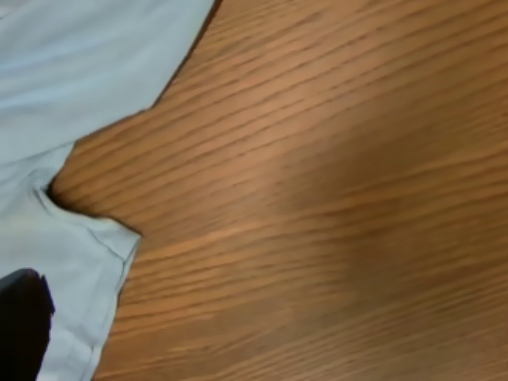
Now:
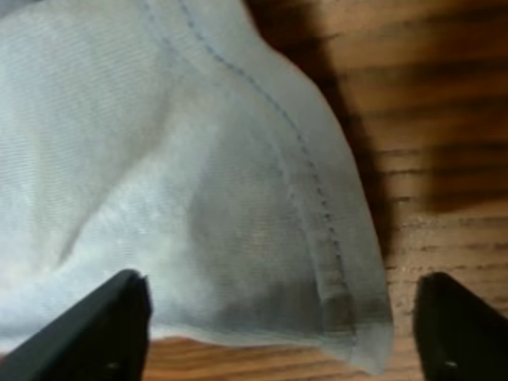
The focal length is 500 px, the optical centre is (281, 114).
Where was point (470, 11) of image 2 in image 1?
[309, 214]
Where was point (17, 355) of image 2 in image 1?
on the gripper
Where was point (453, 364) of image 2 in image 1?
on the gripper
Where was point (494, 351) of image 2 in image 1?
on the gripper
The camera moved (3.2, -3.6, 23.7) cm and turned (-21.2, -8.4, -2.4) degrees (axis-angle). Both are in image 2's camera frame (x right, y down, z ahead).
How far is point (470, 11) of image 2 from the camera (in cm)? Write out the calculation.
Match in image 1: (309, 214)
Lens distortion: small
With the camera's turn undone = (309, 214) rotated by (21.2, 8.4, 2.4) degrees = (384, 29)
Shift in x = 384 − 470 = -86 px
Pixels from centre = 384 − 281 = 103 px
Depth = (focal length × move right − pixels from centre × move ahead) / shift = (500 × 3.2 − 103 × 23.7) / (-86) = (1600 − 2441.1) / (-86) = -841.1 / (-86) = 9.8 cm
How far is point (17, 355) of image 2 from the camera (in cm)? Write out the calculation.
Match in image 1: it moves with the camera, so can't triangulate
Depth by eye ≈ 6.1 cm
